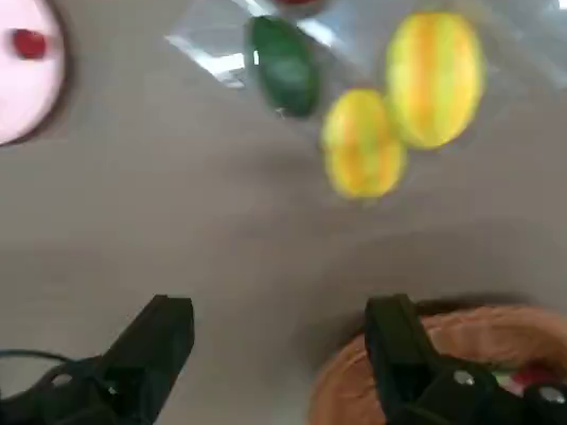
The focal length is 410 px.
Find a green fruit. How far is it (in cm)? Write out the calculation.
Position in the image: (280, 54)
Opposite edges: (258, 17), (310, 114)
Size in pixels = sqrt((310 - 258)^2 + (114 - 17)^2) = 110 px
Physical size: about 9.9 cm
Distance = focal length * physical size / size in pixels = 410 * 9.9 / 110 = 36.9 cm
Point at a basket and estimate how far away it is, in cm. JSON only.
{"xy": [499, 335], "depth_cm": 49.1}
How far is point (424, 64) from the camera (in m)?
0.299
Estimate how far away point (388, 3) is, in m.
0.425
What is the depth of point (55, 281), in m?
0.483
